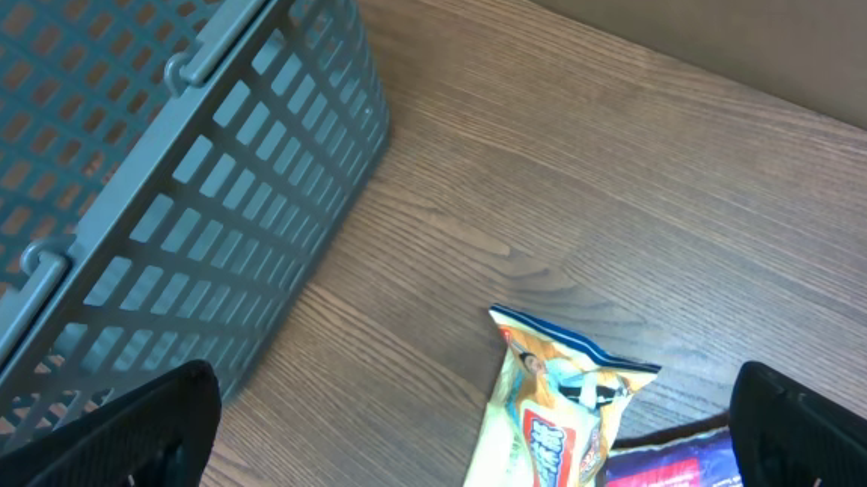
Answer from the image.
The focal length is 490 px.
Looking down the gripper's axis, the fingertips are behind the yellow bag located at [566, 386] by 7 in.
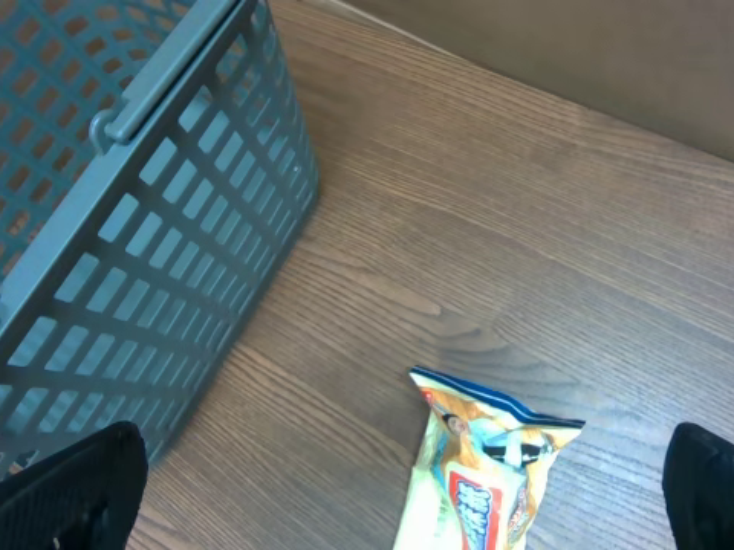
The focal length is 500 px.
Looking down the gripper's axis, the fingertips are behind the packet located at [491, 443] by 8 in.
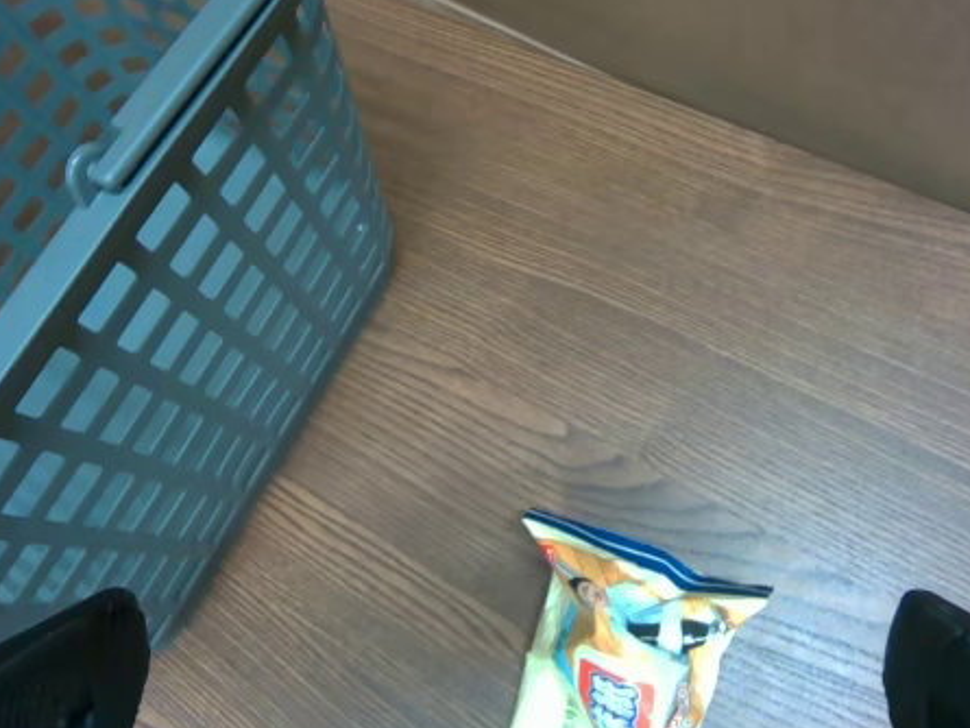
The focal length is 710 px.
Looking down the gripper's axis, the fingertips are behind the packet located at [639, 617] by 8 in.
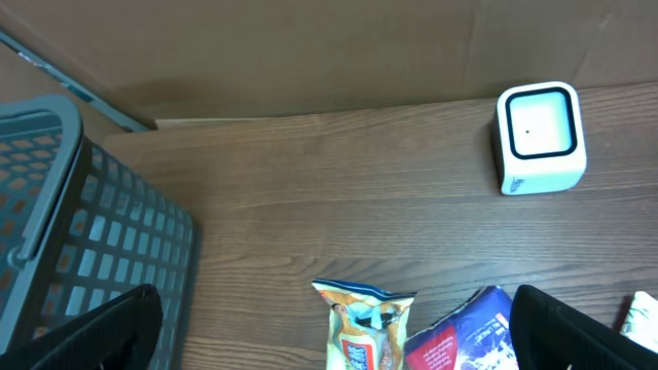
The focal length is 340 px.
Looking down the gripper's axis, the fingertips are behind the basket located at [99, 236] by 9 in.
